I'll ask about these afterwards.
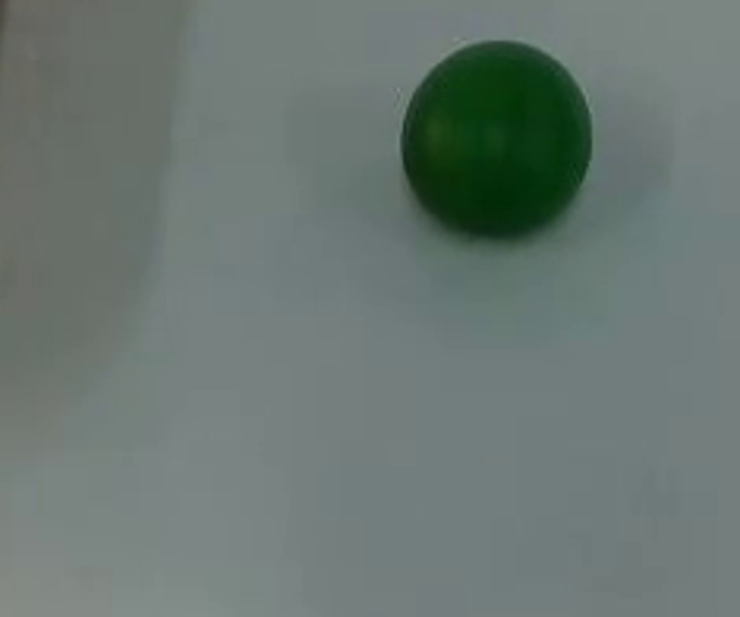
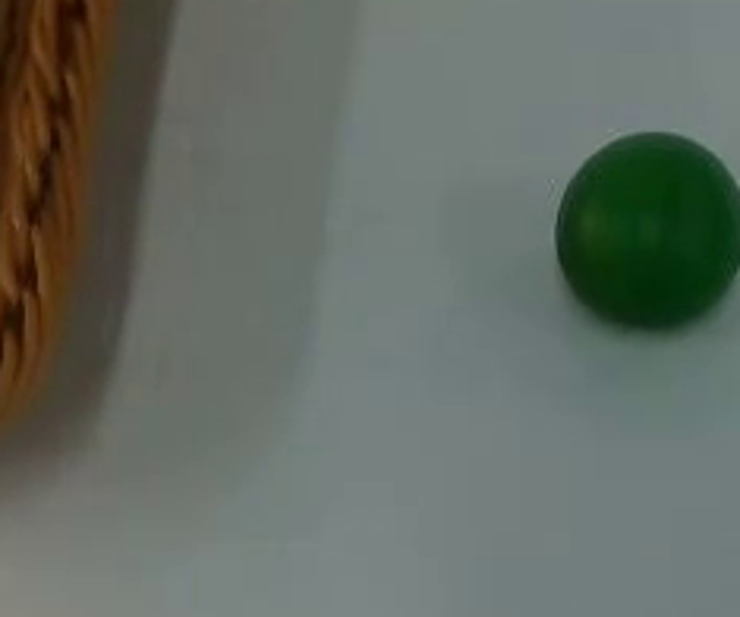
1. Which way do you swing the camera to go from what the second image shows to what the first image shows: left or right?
right
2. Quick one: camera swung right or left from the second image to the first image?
right
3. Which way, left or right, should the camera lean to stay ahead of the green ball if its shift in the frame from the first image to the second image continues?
right
